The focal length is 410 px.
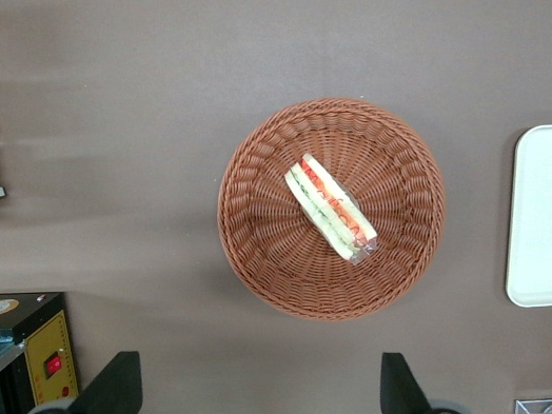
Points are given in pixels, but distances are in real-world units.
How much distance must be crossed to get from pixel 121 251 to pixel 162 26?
1.022 ft

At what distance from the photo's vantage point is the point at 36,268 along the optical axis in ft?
1.997

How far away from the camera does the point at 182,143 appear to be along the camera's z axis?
56.8 centimetres

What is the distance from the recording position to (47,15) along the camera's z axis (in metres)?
0.545

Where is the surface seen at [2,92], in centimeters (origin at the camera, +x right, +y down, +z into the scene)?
(-36.2, -15.1, 56.4)

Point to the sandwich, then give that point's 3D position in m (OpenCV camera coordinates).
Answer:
[331, 209], at (0.066, 0.003, 0.484)

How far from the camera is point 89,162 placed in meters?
0.578

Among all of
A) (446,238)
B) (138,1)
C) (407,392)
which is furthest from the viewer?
(446,238)

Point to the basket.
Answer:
[261, 276]

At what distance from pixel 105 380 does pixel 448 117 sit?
21.36 inches

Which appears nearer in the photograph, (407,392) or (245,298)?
(407,392)

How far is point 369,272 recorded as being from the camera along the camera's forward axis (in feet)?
1.886

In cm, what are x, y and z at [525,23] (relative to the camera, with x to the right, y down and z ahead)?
(32.4, -23.8, 52.6)

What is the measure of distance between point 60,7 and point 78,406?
57.2cm

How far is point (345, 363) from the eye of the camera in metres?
0.622

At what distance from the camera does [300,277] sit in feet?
1.917

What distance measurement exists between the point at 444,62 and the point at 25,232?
627 mm

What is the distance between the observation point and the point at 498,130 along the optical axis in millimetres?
550

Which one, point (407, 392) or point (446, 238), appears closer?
point (407, 392)
